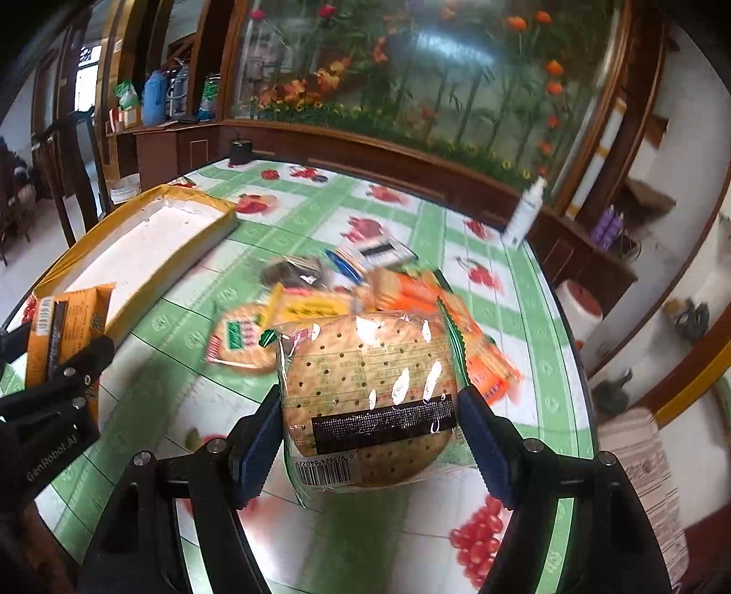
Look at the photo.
depth to the round cracker packet at pixel x=365, y=379: 10.1 cm
larger camera distance the white spray bottle at pixel x=525, y=214 or the spot at x=403, y=554: the white spray bottle at pixel x=525, y=214
the spot at x=319, y=146 observed depth: 114.2 cm
more distant: the spot at x=449, y=246 or the spot at x=562, y=119: the spot at x=562, y=119
the spot at x=400, y=516 depth (from camera): 17.6 cm
